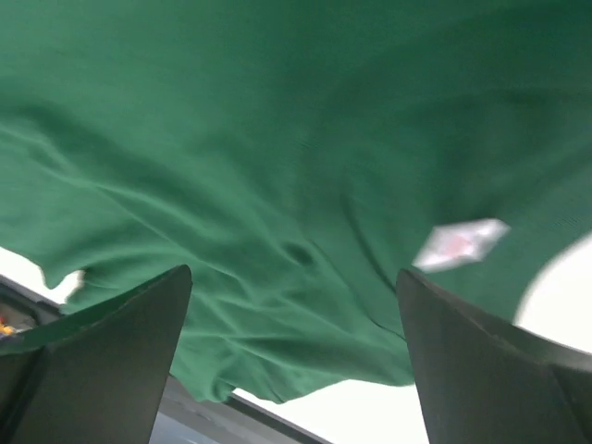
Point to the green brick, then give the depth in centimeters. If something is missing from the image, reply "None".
None
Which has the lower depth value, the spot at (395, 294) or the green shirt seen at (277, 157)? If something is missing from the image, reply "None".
green shirt seen at (277, 157)
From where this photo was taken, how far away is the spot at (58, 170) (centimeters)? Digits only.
22.7
